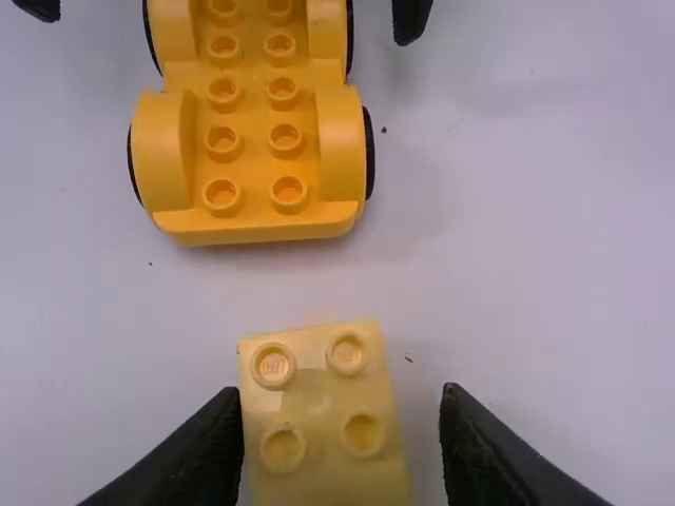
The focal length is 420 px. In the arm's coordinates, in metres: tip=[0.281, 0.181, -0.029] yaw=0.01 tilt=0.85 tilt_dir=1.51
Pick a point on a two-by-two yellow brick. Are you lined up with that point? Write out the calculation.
Two-by-two yellow brick: pixel (322, 475)
Spot straight below the gripper: (341, 409)
Offset right in the image: about -0.005 m
Offset up in the image: about -0.013 m
Image right, in the arm's axes = (cos(yaw), sin(yaw)) = (cos(0.01), sin(0.01)) = (1.000, 0.010)
Image up, in the arm's axes = (-sin(yaw), cos(yaw)) = (-0.010, 1.000)
Move = offset right * image right + offset up * image up = -0.005 * (1.000, 0.010) + (-0.013) * (-0.010, 1.000) = (-0.005, -0.013) m
Goal = tip + move = (0.281, 0.181) + (-0.005, -0.013) = (0.276, 0.168) m
Length of the move = sqrt((-0.005)^2 + (-0.013)^2) = 0.014 m
Lined up (within 0.02 m)? 0.014 < 0.02, so yes
